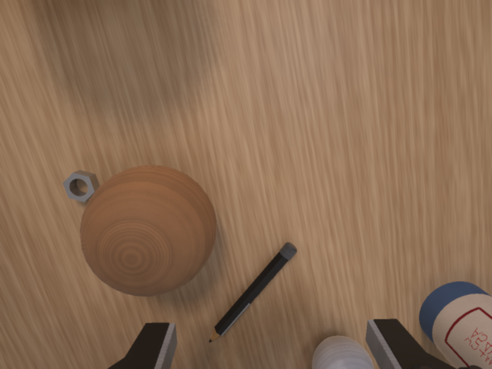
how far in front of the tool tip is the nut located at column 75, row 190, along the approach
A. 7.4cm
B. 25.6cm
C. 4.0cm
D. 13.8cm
A
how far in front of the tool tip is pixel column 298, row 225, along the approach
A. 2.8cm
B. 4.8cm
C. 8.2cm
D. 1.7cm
C
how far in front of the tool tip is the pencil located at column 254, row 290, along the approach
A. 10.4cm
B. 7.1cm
B
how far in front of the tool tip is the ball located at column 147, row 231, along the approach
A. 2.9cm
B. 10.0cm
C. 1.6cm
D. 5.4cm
C
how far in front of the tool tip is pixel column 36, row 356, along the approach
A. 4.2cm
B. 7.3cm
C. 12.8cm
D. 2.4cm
B
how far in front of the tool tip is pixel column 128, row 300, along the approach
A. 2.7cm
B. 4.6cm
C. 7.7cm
C
